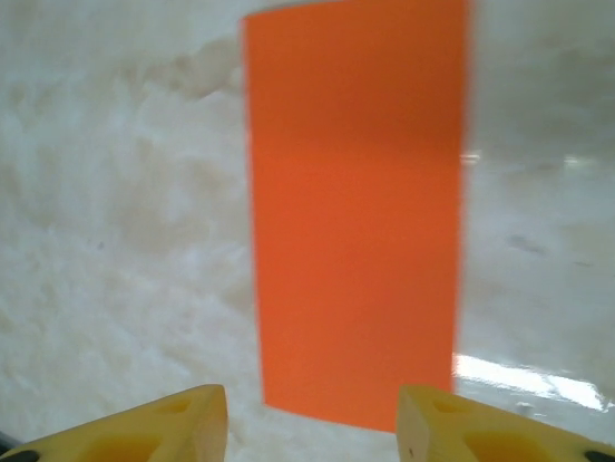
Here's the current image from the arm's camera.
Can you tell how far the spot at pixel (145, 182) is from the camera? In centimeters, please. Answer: 24.1 cm
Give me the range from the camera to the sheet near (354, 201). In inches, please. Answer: 7.6 in
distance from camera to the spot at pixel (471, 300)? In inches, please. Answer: 7.1 in
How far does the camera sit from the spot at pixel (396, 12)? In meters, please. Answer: 0.175 m
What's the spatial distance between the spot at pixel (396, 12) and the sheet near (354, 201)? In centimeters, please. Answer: 7.8 cm
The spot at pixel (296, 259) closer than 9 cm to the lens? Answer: no
